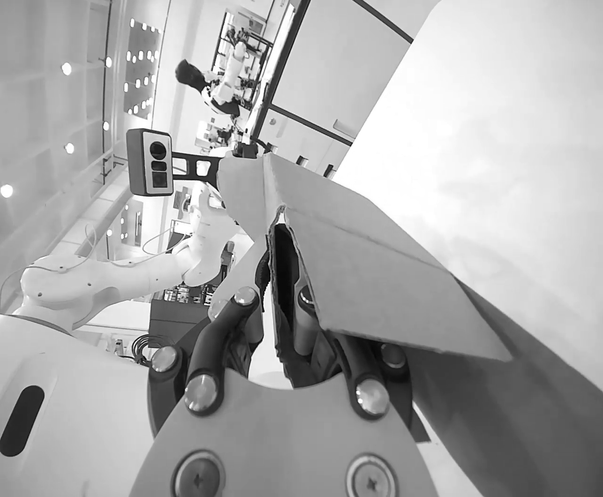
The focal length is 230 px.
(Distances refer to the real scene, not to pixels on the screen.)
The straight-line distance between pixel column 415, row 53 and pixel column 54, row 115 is 696.5 cm.
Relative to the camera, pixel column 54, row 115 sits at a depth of 437.4 cm.
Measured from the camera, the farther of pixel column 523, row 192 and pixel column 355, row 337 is pixel column 523, row 192.
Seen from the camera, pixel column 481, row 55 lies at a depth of 31.0 cm.
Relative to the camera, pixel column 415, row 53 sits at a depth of 44.3 cm.
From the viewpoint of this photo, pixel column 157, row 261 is 48.9 cm away.
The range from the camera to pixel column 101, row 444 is 24.1 cm.
